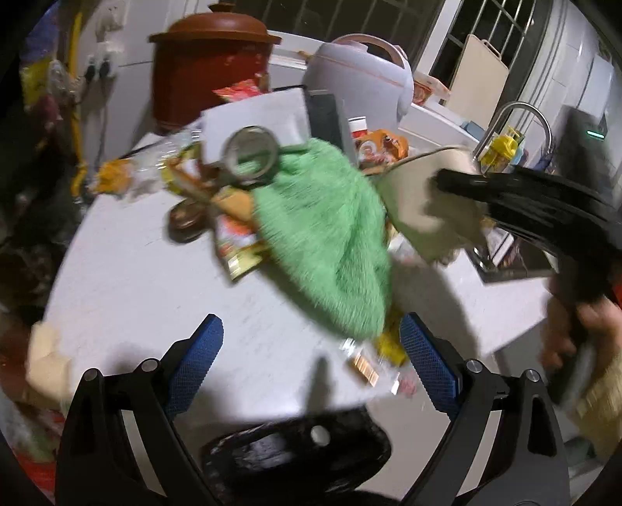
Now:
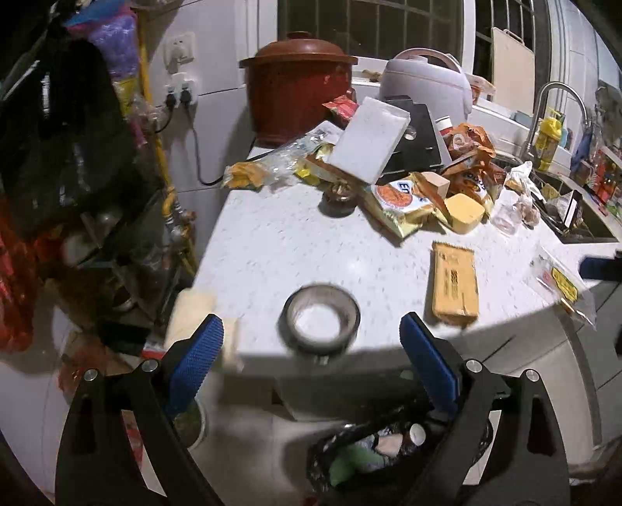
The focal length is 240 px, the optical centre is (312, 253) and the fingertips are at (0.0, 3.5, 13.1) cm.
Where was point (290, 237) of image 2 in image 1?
[127, 265]
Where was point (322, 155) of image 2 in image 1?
[187, 159]
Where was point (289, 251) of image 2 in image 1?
[121, 283]
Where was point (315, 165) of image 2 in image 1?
[175, 172]
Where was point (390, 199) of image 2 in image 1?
[235, 225]
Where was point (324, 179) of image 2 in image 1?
[184, 188]
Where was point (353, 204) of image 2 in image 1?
[200, 228]
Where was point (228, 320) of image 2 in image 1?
[61, 360]
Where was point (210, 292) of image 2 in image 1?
[53, 325]
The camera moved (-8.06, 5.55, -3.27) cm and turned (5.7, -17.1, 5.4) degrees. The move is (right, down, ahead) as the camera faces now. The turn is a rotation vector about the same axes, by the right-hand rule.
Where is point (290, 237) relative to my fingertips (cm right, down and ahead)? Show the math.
Match in image 1: (127, 265)
Lens distortion: too large to triangulate
Depth ≈ 22.6 cm
Right of the camera = (x - centre x) · depth / focal length = (290 - 312) · 22.6 / 240 = -2.1 cm
Down from the camera = (y - centre y) · depth / focal length = (237 - 253) · 22.6 / 240 = -1.5 cm
Offset = (right, down, depth) - fingertips = (-2.1, -1.5, 22.6) - (0.0, 3.5, 13.1) = (-2.1, -5.0, 9.5) cm
Between the fingers? no
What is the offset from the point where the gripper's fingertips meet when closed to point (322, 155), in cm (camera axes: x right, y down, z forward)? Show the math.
Match in image 1: (187, 159)
Lens distortion: too large to triangulate
Depth ≈ 28.8 cm
Right of the camera ≈ 1.3 cm
Down from the camera ≈ -12.5 cm
Offset = (right, down, depth) - fingertips = (1.3, -12.5, 28.8) - (0.0, 3.5, 13.1) = (1.3, -16.0, 15.7) cm
Between the fingers? no
